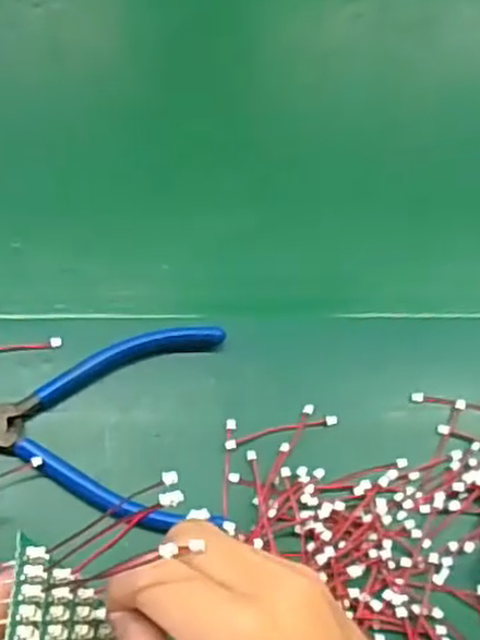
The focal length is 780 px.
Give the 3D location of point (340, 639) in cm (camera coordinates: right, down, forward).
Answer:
(3.3, 10.3, 24.3)

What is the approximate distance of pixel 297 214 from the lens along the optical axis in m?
0.464

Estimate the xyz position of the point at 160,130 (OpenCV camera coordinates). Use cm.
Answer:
(-4.8, -10.6, 48.2)

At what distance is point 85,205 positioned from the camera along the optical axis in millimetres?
449

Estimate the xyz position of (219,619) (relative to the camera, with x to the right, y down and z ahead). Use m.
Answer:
(-0.005, 0.093, 0.231)

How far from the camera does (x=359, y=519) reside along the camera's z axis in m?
0.377

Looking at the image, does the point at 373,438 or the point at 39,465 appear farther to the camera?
the point at 373,438

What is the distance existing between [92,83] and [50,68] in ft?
0.082

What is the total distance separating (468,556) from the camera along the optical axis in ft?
1.249

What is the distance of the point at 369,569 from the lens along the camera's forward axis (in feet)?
1.205

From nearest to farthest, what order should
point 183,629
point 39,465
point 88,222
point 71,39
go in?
1. point 183,629
2. point 39,465
3. point 88,222
4. point 71,39

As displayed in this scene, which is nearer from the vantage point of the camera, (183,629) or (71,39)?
(183,629)

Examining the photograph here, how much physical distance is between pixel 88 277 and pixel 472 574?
0.812 ft

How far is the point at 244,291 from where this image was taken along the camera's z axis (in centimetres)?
42.9

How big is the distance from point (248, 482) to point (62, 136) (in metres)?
0.228

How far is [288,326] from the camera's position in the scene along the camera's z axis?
0.418m

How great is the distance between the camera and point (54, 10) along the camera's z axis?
19.34 inches

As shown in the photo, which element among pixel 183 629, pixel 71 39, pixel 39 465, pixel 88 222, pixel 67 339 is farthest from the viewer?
pixel 71 39

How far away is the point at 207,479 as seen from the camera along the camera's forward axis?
14.78 inches

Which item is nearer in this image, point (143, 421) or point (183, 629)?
point (183, 629)

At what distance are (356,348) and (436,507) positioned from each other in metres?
0.090

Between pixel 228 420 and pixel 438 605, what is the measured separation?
135 mm

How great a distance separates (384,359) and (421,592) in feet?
0.393
